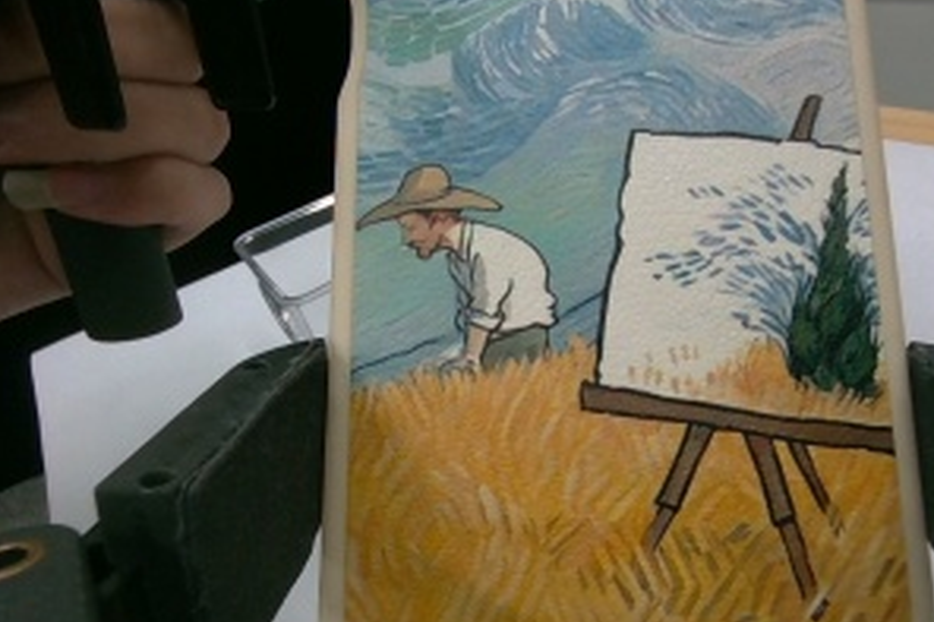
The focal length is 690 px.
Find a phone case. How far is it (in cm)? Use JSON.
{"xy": [623, 519], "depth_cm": 8.1}
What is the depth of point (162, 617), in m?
0.062
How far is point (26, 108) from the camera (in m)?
0.140
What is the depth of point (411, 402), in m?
0.087
